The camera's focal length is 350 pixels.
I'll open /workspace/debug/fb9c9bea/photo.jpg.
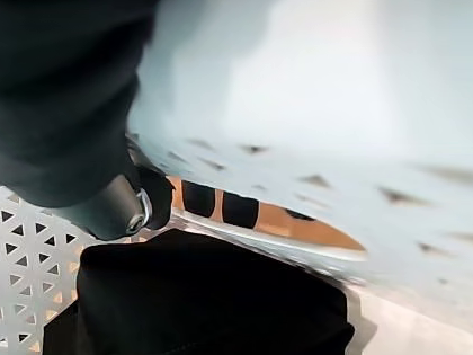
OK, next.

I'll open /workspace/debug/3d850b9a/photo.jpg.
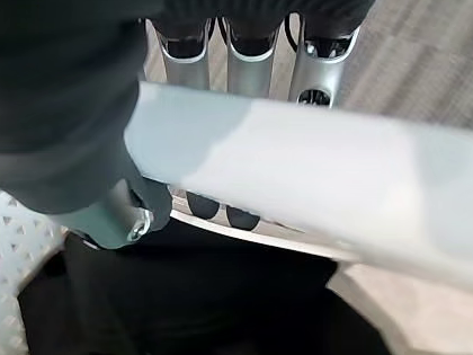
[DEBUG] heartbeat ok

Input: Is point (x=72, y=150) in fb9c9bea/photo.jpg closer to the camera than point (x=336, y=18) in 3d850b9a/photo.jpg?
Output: Yes.
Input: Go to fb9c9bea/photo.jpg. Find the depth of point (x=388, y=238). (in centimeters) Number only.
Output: 7.7
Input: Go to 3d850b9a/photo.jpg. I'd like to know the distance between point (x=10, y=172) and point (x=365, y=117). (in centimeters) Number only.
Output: 7.2
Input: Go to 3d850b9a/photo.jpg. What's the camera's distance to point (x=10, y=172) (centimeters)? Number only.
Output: 6.5
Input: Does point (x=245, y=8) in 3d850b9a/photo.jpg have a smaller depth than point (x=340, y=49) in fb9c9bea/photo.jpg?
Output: No.
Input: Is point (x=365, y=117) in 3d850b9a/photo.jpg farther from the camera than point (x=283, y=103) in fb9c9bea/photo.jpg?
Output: Yes.
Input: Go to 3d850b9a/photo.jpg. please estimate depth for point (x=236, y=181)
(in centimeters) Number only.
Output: 8.2
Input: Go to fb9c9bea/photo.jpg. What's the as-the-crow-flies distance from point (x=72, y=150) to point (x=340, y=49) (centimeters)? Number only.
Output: 5.0
